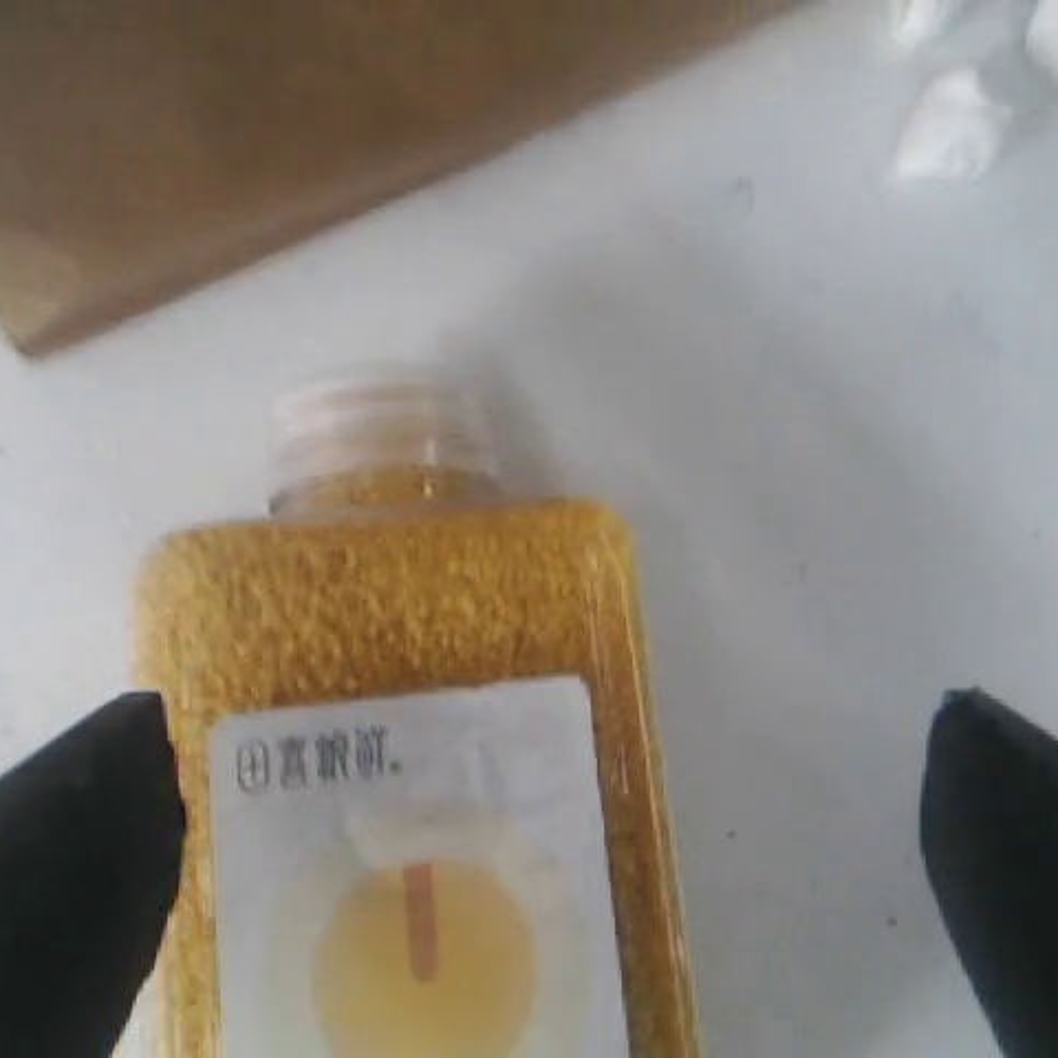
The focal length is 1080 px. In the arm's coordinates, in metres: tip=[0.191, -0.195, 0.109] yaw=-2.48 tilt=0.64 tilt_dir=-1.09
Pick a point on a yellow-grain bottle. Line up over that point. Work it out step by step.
Yellow-grain bottle: at (402, 640)
Spot straight below the gripper: (511, 772)
Error right in the picture: about -0.017 m
Error up in the picture: about 0.019 m
Picture right, in the arm's axes = (cos(yaw), sin(yaw)) = (cos(-2.48), sin(-2.48)) = (-0.789, -0.614)
Picture up, in the arm's axes = (-sin(yaw), cos(yaw)) = (0.614, -0.789)
Move = error right * picture right + error up * picture up = -0.017 * (-0.789, -0.614) + 0.019 * (0.614, -0.789) = (0.025, -0.005) m
Target = tip + move = (0.191, -0.195) + (0.025, -0.005) = (0.216, -0.200) m
Length of the move = sqrt(0.025^2 + (-0.005)^2) = 0.025 m
Lined up already (within 0.02 m)? 0.025 >= 0.02, so no
